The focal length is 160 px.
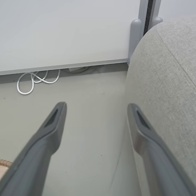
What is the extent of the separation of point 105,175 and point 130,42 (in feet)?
1.634

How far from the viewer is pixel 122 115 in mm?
566

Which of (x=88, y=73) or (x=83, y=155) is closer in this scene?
(x=83, y=155)

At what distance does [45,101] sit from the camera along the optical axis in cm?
63.4

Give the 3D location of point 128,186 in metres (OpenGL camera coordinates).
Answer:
(0.079, -0.236, -0.399)

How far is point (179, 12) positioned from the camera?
558 millimetres

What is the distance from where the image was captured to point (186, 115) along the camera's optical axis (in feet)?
0.526

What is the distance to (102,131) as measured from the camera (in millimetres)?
520

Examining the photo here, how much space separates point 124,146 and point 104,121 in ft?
0.375

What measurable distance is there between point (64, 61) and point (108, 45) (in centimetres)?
19.7

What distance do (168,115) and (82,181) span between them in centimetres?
33.4

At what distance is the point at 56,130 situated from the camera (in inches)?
3.24

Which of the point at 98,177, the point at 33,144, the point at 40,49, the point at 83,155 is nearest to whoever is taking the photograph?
the point at 33,144

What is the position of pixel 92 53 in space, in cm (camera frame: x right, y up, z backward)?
(-2.4, 18.7, -64.7)

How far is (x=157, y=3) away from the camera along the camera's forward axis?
53.2 cm

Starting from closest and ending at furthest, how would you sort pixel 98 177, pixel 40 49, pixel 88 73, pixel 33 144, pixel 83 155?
pixel 33 144 < pixel 98 177 < pixel 83 155 < pixel 40 49 < pixel 88 73

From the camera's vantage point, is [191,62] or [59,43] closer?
[191,62]

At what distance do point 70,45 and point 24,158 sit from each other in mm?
602

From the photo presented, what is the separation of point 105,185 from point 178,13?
2.071 ft

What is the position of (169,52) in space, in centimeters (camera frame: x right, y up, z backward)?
(10.4, 6.6, -22.5)

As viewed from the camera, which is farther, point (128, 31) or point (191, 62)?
point (128, 31)

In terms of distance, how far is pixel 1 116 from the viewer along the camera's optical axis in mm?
590

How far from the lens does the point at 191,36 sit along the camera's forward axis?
8.75 inches
